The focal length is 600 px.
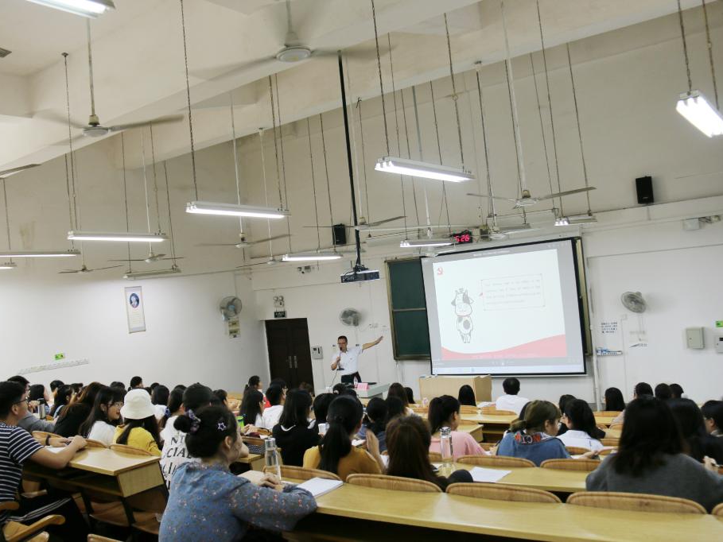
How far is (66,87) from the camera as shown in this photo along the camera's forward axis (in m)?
6.85

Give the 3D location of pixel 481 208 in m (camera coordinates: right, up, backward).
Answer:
(2.09, 1.09, -10.48)

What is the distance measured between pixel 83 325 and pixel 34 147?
4086mm

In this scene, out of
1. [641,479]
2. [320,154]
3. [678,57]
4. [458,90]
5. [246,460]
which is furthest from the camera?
[320,154]

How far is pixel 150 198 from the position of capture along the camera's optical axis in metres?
11.8

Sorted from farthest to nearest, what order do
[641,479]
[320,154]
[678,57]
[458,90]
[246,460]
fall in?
[320,154]
[458,90]
[678,57]
[246,460]
[641,479]

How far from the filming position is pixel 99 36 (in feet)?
21.2

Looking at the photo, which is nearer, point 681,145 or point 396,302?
point 681,145

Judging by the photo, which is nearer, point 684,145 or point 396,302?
point 684,145

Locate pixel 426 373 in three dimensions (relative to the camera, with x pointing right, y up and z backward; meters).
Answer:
(1.21, -1.89, -11.12)

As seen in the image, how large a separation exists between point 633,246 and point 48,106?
8.23 m

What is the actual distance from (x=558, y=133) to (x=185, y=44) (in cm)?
624

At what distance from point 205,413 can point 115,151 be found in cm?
993

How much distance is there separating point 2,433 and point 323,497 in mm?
2175

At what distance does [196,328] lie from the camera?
40.6ft

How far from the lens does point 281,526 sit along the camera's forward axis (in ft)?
7.87

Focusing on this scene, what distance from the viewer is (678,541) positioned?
186cm

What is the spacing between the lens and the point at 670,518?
2.08m

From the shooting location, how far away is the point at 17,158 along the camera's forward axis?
7.71 m

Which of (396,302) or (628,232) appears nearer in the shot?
(628,232)

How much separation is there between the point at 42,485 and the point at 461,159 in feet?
26.3

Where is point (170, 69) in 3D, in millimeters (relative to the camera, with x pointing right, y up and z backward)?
(-1898, 2004, -5915)

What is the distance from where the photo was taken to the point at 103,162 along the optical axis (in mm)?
11020
